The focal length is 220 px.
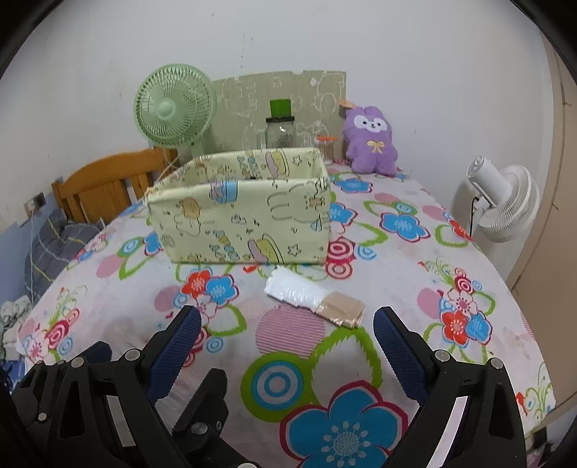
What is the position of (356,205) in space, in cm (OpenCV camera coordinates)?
(11.8, -7.1, 36.0)

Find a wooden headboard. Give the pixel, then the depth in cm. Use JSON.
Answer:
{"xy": [105, 184], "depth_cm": 69.4}

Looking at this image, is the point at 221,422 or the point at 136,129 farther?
the point at 136,129

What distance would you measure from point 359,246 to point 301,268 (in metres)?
0.08

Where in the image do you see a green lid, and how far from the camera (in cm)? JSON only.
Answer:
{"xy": [281, 108], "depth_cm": 45.2}

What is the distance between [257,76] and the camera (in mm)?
504

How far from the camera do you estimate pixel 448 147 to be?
1.797 ft

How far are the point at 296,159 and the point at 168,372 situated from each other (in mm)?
307

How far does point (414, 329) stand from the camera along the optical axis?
162 millimetres

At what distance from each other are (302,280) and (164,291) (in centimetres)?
15.3

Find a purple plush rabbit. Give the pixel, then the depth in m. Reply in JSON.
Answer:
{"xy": [370, 144], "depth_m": 0.476}

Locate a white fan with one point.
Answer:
(505,202)

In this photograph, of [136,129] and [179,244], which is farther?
[136,129]

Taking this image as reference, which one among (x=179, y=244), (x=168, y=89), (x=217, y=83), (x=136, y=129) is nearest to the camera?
(x=179, y=244)

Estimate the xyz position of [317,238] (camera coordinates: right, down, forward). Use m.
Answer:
(0.031, -0.008, 0.218)

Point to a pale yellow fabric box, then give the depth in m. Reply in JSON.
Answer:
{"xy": [241, 212], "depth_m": 0.206}

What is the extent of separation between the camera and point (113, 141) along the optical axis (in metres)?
0.61

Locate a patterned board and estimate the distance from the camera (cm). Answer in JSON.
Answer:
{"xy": [246, 108], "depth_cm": 56.6}

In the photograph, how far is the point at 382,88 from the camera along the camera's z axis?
486 millimetres

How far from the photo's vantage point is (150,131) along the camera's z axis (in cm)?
40.9

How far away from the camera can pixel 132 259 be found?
272 millimetres

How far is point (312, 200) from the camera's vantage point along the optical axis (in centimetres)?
19.4

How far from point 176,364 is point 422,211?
15.98 inches
